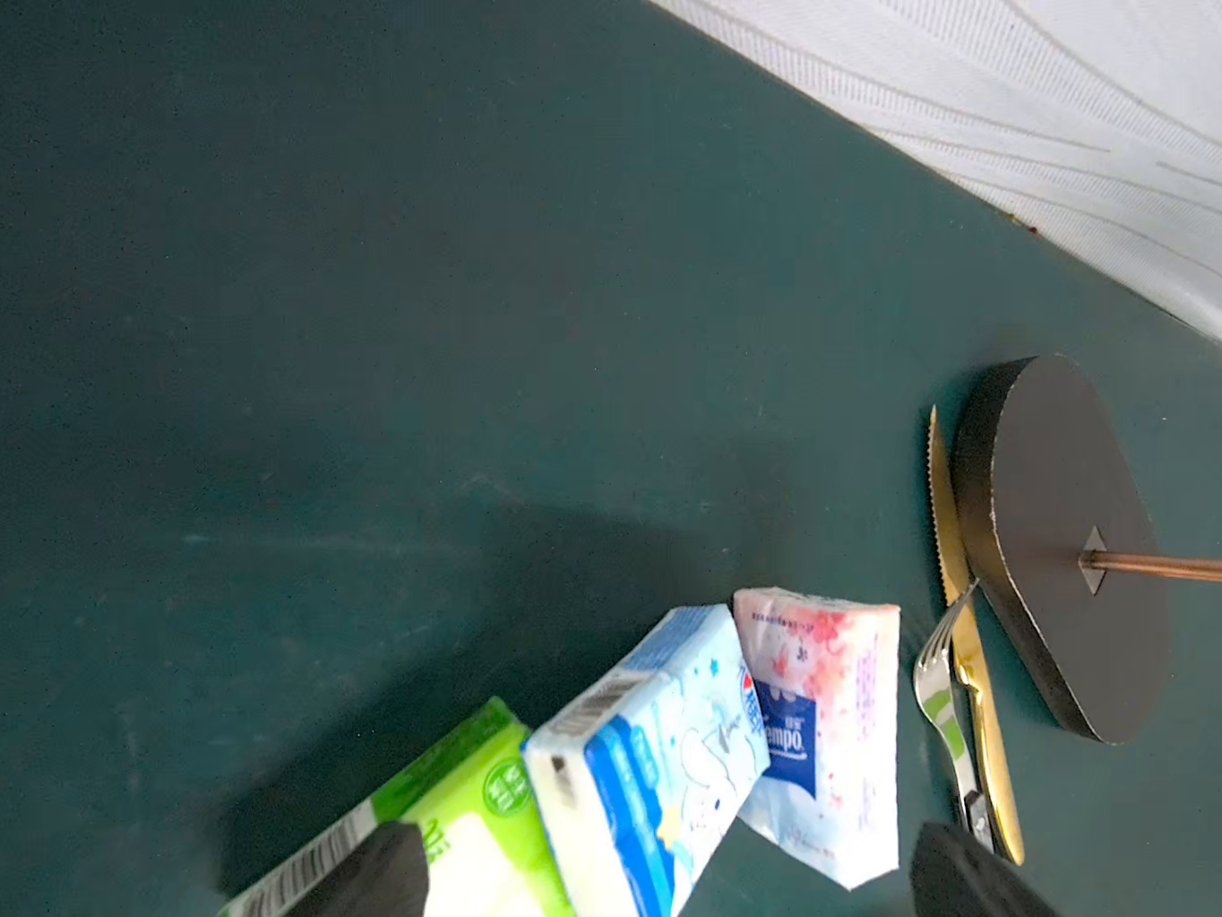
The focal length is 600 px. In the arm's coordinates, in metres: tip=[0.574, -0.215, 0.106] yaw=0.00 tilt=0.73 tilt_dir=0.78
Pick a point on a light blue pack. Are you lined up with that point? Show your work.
Light blue pack: pixel (649, 774)
Spot straight below the gripper: (576, 781)
Offset right in the image ≈ 0.018 m
Offset up in the image ≈ -0.003 m
Image right, in the arm's axes = (cos(yaw), sin(yaw)) = (cos(0.00), sin(0.00)) = (1.000, 0.000)
Image up, in the arm's axes = (-sin(yaw), cos(yaw)) = (0.000, 1.000)
Move = offset right · image right + offset up · image up = 0.018 · (1.000, 0.000) + (-0.003) · (0.000, 1.000) = (0.018, -0.003) m
Target = tip + move = (0.574, -0.215) + (0.018, -0.003) = (0.592, -0.218) m
Length of the move = √(0.018² + (-0.003)²) = 0.018 m
Lined up (within 0.02 m)? 0.018 < 0.02, so yes
